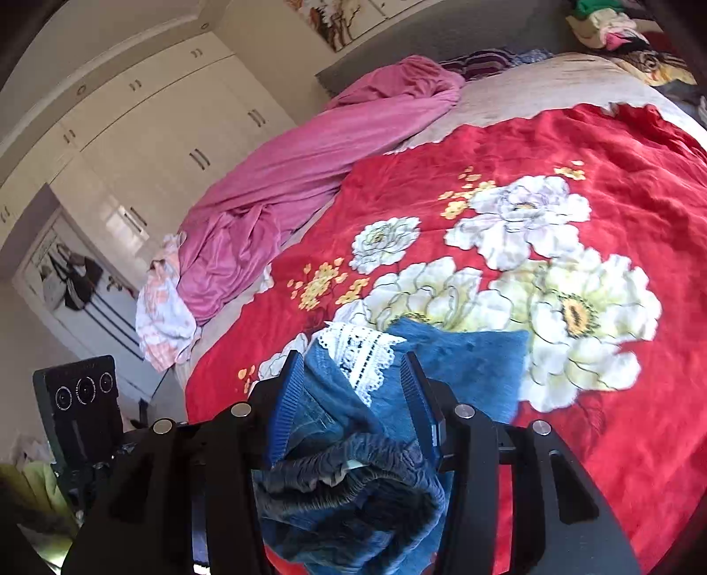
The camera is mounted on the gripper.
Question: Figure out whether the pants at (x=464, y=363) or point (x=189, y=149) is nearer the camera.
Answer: The pants at (x=464, y=363)

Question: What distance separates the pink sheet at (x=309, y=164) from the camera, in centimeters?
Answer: 70.4 cm

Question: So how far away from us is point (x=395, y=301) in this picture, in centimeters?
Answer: 28.3 cm

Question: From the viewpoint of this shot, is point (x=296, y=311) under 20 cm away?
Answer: No

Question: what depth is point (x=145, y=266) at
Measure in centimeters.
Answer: 176.9 cm

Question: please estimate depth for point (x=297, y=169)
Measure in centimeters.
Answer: 70.4 cm

